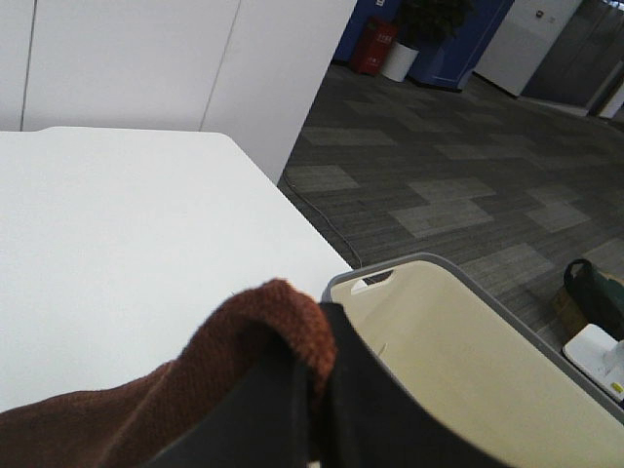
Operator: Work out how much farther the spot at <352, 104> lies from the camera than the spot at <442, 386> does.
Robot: ~3.84 m
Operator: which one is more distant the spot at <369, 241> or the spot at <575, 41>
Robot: the spot at <575, 41>
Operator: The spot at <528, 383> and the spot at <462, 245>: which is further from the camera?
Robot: the spot at <462, 245>
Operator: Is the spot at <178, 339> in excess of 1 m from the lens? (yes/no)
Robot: no
